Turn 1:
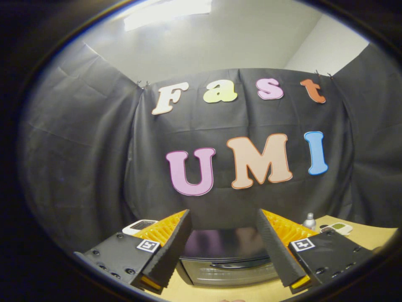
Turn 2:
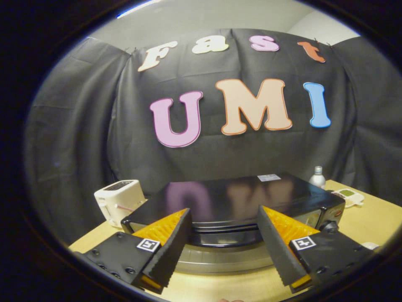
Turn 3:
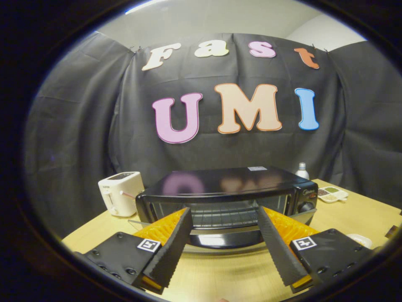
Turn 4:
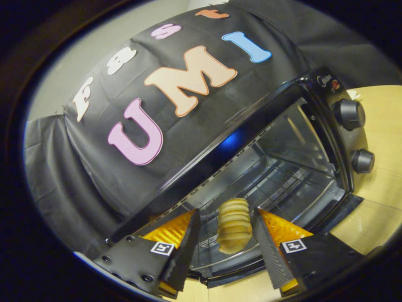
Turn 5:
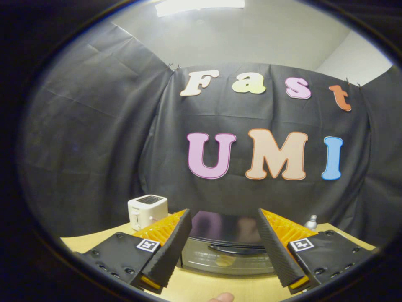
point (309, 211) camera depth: 529 mm.
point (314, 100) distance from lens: 605 mm.
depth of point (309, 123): 606 mm.
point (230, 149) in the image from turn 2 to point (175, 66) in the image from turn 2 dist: 694 mm.
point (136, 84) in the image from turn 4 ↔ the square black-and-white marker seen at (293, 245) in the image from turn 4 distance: 748 mm.
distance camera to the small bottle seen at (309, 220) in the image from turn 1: 382 mm.
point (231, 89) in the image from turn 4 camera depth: 553 mm.
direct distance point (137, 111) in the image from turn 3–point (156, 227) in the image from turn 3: 863 mm.
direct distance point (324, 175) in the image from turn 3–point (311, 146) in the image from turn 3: 286 mm.
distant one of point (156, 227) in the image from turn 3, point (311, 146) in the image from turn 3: Point (311, 146) in the image from turn 3.
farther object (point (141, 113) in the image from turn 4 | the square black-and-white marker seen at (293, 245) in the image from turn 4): Point (141, 113) in the image from turn 4.
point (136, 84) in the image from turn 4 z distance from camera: 532 mm.
